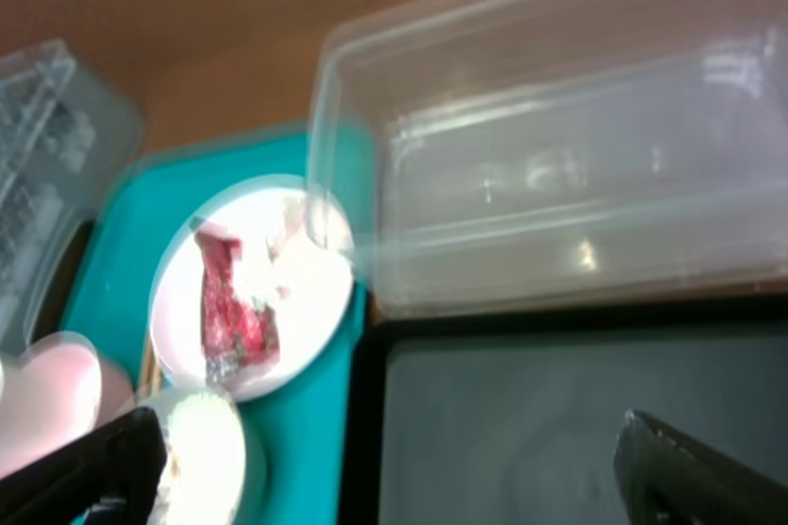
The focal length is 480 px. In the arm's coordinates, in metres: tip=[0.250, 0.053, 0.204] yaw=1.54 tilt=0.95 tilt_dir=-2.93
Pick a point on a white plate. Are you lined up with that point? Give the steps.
White plate: at (247, 209)
Going straight down, the gripper lands at: (502, 482)
Gap right in the image ≈ -0.204 m
Gap up in the image ≈ 0.226 m
Image right, in the arm's axes = (cos(yaw), sin(yaw)) = (cos(1.54), sin(1.54)) = (0.031, 1.000)
Image up, in the arm's axes = (-sin(yaw), cos(yaw)) = (-1.000, 0.031)
Move = gap right × image right + gap up × image up = -0.204 × (0.031, 1.000) + 0.226 × (-1.000, 0.031) = (-0.232, -0.197) m
Goal = tip + move = (0.250, 0.053) + (-0.232, -0.197) = (0.018, -0.144) m
Length of the move = √((-0.232)² + (-0.197)²) = 0.304 m
Lined up (within 0.02 m)? 0.304 ≥ 0.02, so no
